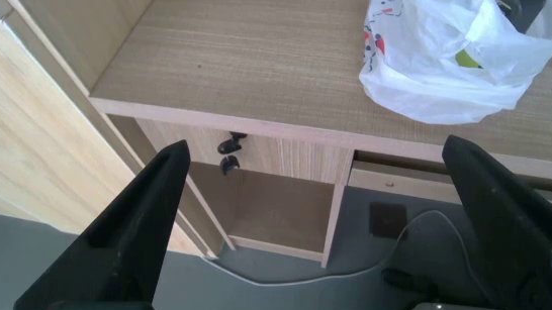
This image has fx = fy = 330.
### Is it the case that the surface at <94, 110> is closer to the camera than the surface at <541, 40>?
No.

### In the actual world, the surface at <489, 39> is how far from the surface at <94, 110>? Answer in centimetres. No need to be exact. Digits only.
41

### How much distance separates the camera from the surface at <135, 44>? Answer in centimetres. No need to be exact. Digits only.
43

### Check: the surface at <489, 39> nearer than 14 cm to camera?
No.

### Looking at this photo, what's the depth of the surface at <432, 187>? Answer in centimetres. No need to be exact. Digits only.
41

